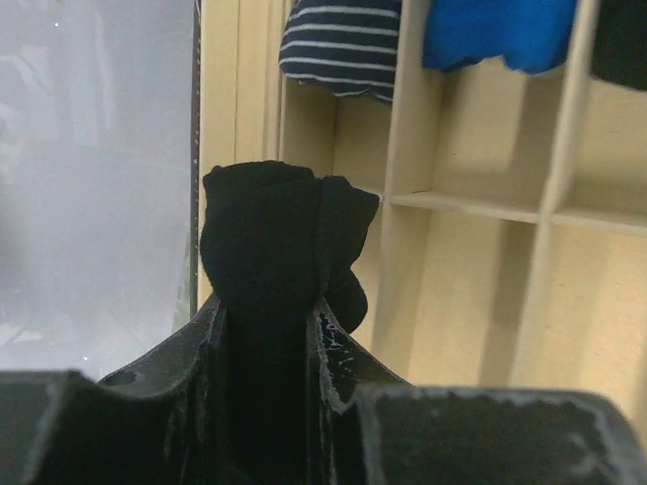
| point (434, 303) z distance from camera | 22.2 centimetres |
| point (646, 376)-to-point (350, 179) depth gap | 6.4 centimetres |
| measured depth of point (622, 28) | 13.1 centimetres |
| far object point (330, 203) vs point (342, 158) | point (342, 158) |
